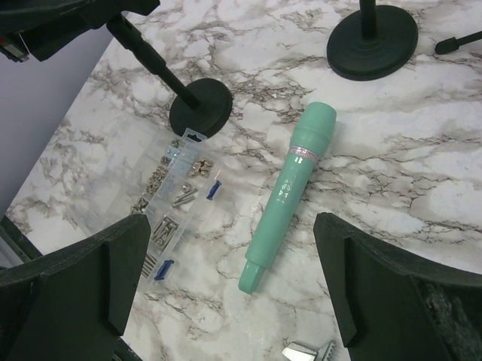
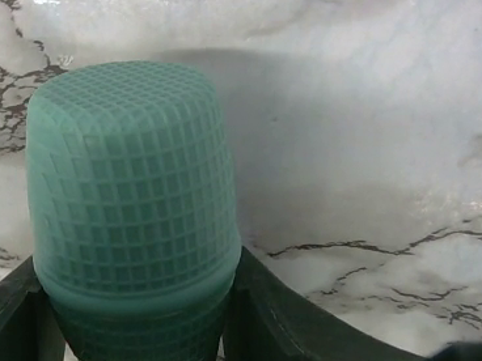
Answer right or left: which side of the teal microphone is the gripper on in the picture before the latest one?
Left.
